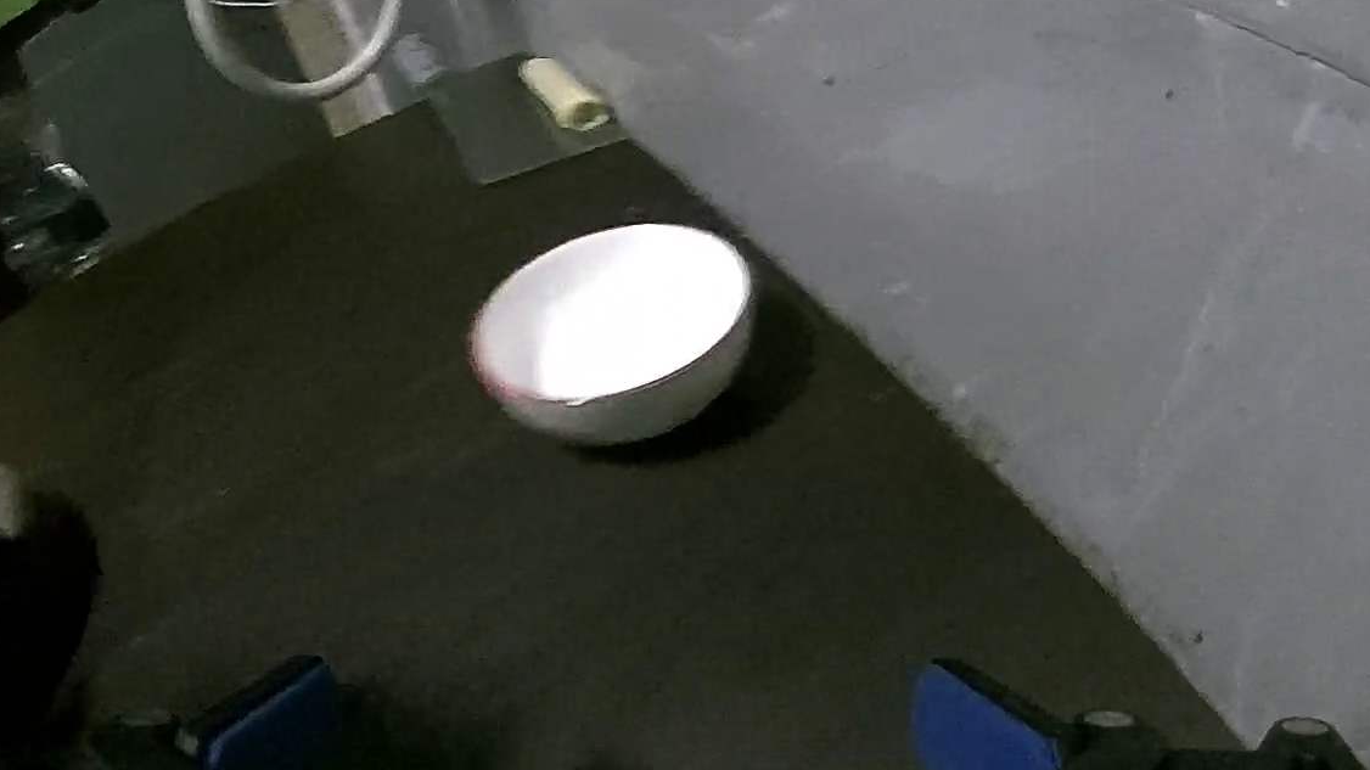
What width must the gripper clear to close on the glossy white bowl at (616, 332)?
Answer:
0.084 m
